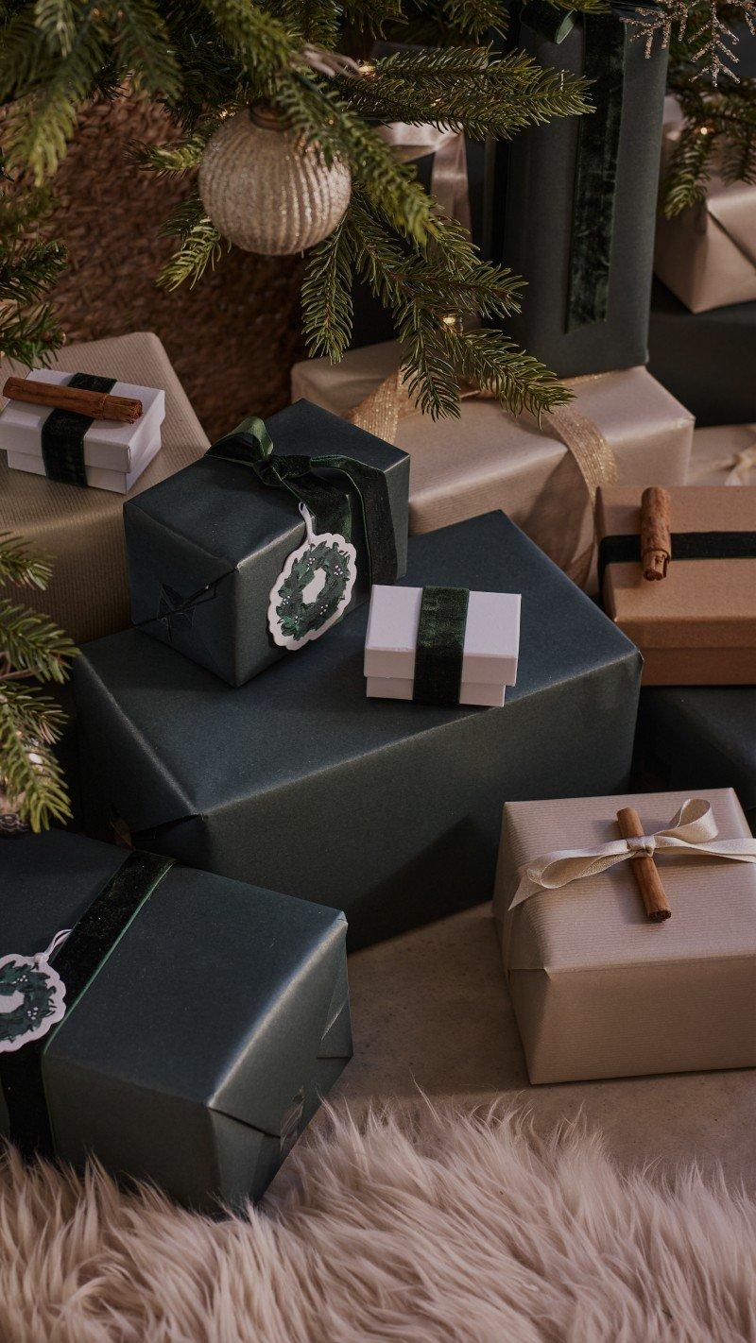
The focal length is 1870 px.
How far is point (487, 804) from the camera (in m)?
1.088
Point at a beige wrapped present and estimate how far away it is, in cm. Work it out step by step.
Pixel: (514, 449)
Opposite edges: (294, 398), (683, 476)
Apparent size = √((683 − 294)² + (476 − 398)²) = 397 px
Real size ≈ 25.5 cm
Distance = focal length × real size / apparent size = 1870 × 25.5 / 397 = 120.1 cm
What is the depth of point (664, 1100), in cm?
103.4
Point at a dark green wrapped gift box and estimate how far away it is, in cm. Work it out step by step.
Pixel: (356, 751)
Opposite edges: (86, 804), (634, 694)
Apparent size = √((634 − 86)² + (804 − 694)²) = 559 px
Real size ≈ 31.4 cm
Distance = focal length × real size / apparent size = 1870 × 31.4 / 559 = 105.0 cm
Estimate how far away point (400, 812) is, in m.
1.056
